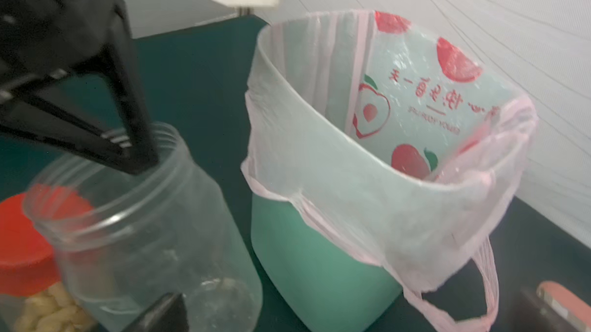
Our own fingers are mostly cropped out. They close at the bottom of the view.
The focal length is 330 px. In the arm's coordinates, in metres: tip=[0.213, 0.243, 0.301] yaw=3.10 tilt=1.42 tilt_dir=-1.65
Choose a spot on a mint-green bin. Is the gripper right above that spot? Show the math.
Mint-green bin: at (337, 291)
Spot straight below the gripper: below the picture
Offset right in the picture ~ 0.044 m
Offset up in the picture ~ 0.119 m
Picture right, in the arm's axes = (cos(yaw), sin(yaw)) = (cos(3.10), sin(3.10)) = (-0.999, 0.042)
Picture up, in the arm's axes = (-sin(yaw), cos(yaw)) = (-0.042, -0.999)
Move = offset right * picture right + offset up * picture up = 0.044 * (-0.999, 0.042) + 0.119 * (-0.042, -0.999) = (-0.049, -0.117) m
Goal = tip + move = (0.213, 0.243) + (-0.049, -0.117) = (0.164, 0.126) m
Length of the move = sqrt((-0.049)**2 + (-0.117)**2) = 0.127 m
Lined up (within 0.02 m)? 0.127 >= 0.02, so no
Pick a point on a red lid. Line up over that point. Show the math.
Red lid: at (15, 264)
Spot straight below the gripper: below the picture
Offset right in the picture ~ -0.189 m
Offset up in the picture ~ 0.079 m
Picture right, in the arm's axes = (cos(yaw), sin(yaw)) = (cos(3.10), sin(3.10)) = (-0.999, 0.042)
Picture up, in the arm's axes = (-sin(yaw), cos(yaw)) = (-0.042, -0.999)
Move = offset right * picture right + offset up * picture up = -0.189 * (-0.999, 0.042) + 0.079 * (-0.042, -0.999) = (0.185, -0.087) m
Goal = tip + move = (0.213, 0.243) + (0.185, -0.087) = (0.398, 0.156) m
Length of the move = sqrt(0.185**2 + (-0.087)**2) = 0.204 m
Lined up before moving (within 0.02 m)? 0.204 >= 0.02, so no
